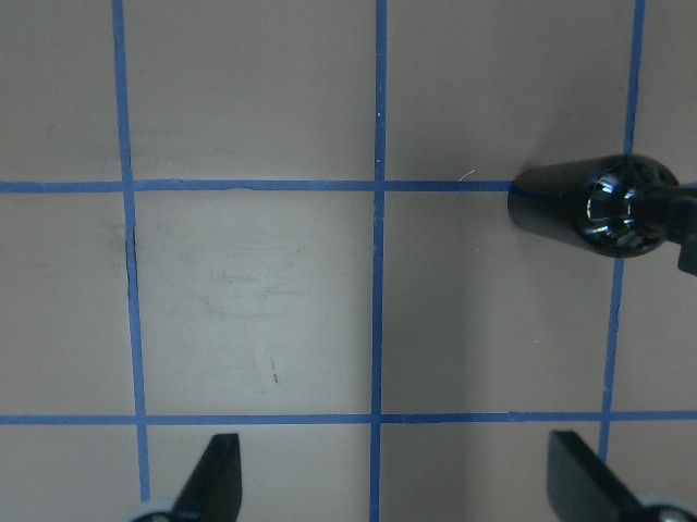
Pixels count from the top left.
Input: Compute the depth of the surface at (578, 164) in camera coordinates. Give it in cm. Round it. Format: JSON
Output: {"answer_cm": 38}
Input: Let me know the depth of the surface at (564, 115). Give it in cm. Round it. Format: JSON
Output: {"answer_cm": 48}
Input: Checking: how far is the surface at (447, 433) from my camera right now in cm? Round it. Format: JSON
Output: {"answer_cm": 53}
Input: Guess how far the surface at (575, 295) is from the lens. Give it in cm. Round it. Format: JSON
Output: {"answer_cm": 51}
Input: What's the distance to the surface at (497, 411) from the camera position in cm? Round it. Format: JSON
Output: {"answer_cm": 53}
Input: What is the direct line distance between the surface at (578, 164) and the surface at (447, 433) in cm? Round it. Format: JSON
Output: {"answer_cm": 30}
Input: How far away from the viewer does the surface at (259, 133) sit in cm? Round it. Format: JSON
Output: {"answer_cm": 48}
Input: Give me the depth of the surface at (127, 474). Give it in cm. Round it. Format: JSON
Output: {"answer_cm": 53}
